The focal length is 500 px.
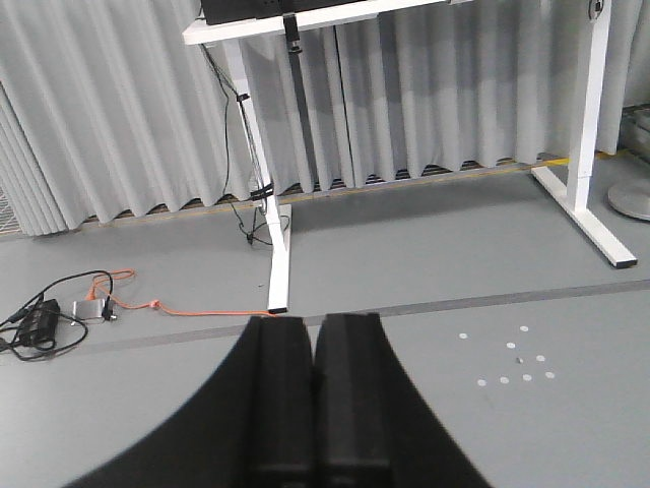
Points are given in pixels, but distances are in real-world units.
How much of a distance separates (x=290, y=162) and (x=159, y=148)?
1.813 feet

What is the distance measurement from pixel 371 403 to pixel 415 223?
1.823 meters

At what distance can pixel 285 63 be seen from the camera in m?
1.892

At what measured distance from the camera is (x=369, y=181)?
85.67 inches

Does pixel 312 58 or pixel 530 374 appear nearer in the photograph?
pixel 530 374

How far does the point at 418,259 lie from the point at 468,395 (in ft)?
1.868

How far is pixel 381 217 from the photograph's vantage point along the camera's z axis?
1955 millimetres

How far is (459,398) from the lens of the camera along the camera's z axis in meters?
1.179

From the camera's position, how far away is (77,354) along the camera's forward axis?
153.3cm

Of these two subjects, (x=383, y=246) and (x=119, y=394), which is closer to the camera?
(x=119, y=394)

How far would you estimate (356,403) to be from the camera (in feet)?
0.303

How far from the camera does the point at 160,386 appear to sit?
135.5cm

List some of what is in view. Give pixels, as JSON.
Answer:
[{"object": "orange cable", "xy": [155, 304]}]

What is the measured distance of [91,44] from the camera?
1.907 m

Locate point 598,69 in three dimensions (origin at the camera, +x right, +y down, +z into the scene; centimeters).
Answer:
(83.6, -44.7, 147.1)

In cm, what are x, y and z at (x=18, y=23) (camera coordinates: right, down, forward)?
(-105.3, -71.3, 180.5)

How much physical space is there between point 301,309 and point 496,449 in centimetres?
67.6

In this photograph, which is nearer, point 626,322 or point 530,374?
point 530,374
